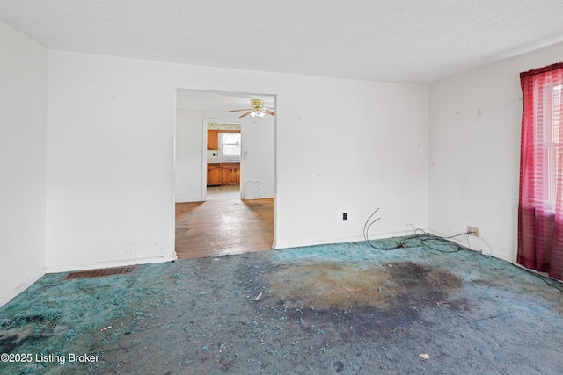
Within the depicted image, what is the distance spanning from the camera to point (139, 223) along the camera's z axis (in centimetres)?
304

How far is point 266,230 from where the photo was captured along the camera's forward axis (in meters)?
4.38

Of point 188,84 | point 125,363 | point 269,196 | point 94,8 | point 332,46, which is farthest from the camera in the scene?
point 269,196

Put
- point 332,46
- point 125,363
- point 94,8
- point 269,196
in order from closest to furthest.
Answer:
1. point 125,363
2. point 94,8
3. point 332,46
4. point 269,196

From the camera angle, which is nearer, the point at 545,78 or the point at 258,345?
the point at 258,345

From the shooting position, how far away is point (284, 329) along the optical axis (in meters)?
1.86

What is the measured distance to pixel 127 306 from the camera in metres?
2.17

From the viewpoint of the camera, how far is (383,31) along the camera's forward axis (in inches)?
89.9

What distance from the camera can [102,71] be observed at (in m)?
2.85

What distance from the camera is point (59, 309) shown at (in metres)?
2.10

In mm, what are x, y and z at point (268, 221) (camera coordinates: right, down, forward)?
(-231, 621, 4957)

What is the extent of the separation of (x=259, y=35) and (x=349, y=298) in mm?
2380

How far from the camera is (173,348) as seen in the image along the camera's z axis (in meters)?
1.69

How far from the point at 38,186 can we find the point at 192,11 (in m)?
2.18

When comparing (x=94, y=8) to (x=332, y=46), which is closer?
(x=94, y=8)

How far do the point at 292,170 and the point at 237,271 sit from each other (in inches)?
56.6

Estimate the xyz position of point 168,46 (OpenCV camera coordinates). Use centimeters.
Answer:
(-108, -135, 262)

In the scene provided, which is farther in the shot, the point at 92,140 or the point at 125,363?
the point at 92,140

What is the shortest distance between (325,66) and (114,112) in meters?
2.37

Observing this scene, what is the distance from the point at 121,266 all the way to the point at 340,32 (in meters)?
3.17

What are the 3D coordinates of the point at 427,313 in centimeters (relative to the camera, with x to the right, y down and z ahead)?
(110, 95, 205)

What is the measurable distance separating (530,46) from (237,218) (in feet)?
15.0

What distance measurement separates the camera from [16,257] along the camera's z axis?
2326 millimetres
